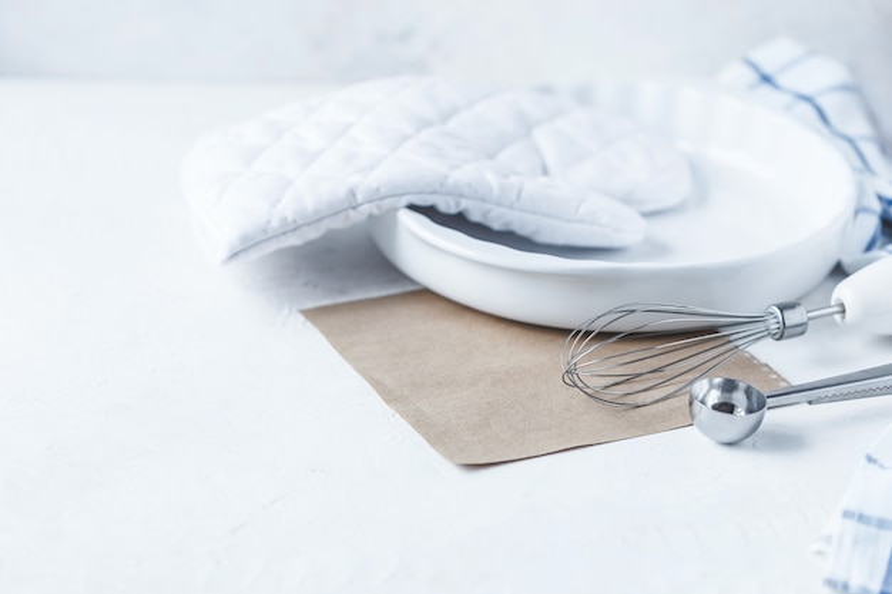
<question>What's the camera depth reading for the white oven mitt?</question>
<answer>roughly 89 cm</answer>
<question>depth from camera for the metal whisk at x=707, y=342</question>
<answer>roughly 86 cm</answer>
<question>Give me the longest visible dimension of the white oven mitt.</question>
<answer>roughly 25 cm</answer>
